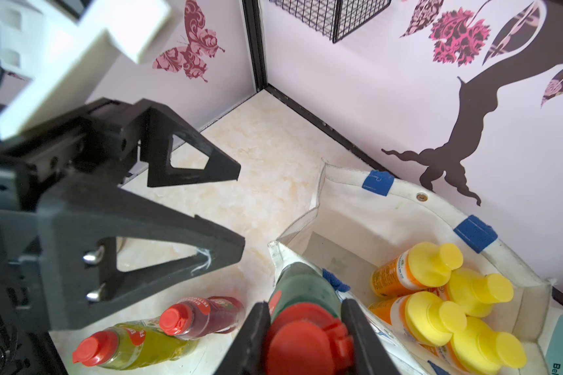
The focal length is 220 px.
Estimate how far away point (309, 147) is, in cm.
62.5
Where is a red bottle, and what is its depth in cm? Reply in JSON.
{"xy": [197, 316], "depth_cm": 27.2}
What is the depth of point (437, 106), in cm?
45.0
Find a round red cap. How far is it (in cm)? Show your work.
Position in the image: (175, 319)
Endpoints: (167, 309), (186, 330)
Span in pixels = sqrt((186 - 167)^2 + (330 - 309)^2) = 28 px
Real span: about 3.1 cm
Distance = focal length * real span / span in pixels = 220 * 3.1 / 28 = 24.4 cm
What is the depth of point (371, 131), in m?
0.60
